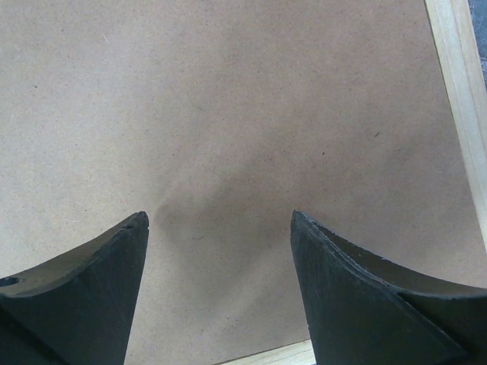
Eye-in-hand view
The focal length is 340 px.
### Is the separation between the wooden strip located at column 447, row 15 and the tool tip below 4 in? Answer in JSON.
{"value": false}

